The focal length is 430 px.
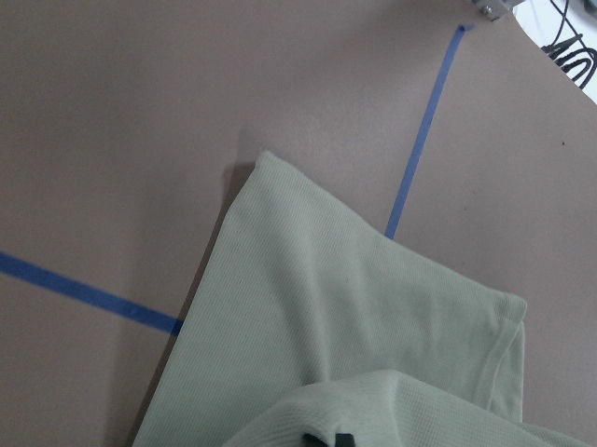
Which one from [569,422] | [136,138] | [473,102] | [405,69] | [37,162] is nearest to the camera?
[37,162]

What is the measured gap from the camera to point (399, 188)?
37.5 cm

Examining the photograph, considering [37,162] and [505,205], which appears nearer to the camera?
[37,162]

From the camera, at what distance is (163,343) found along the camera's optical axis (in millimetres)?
277

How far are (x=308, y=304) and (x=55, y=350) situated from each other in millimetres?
167

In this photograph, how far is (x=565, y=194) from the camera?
0.49 meters

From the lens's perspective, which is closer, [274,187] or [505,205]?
[274,187]

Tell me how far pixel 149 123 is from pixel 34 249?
10.2cm

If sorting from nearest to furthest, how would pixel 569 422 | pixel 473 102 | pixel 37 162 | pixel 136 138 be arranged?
pixel 37 162 → pixel 136 138 → pixel 473 102 → pixel 569 422

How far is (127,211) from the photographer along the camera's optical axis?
272mm

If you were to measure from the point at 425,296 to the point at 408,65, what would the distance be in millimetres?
205

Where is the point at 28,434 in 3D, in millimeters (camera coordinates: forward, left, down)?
(241, 151, 117)

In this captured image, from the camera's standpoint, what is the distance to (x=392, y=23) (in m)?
0.38

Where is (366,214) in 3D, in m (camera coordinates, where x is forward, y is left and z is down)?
(0.356, -0.055, -0.009)

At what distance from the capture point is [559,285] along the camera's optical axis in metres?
0.47

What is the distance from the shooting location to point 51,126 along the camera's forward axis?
0.26 m

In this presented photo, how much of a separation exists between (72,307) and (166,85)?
15.2 centimetres

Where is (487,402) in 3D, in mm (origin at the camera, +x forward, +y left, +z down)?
(409, -178, 167)

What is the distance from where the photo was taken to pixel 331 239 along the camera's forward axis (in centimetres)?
34.0

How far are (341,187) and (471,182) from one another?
0.490 feet

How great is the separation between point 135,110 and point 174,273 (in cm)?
10.8

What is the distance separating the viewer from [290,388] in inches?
12.47

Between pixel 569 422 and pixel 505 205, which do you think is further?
pixel 569 422
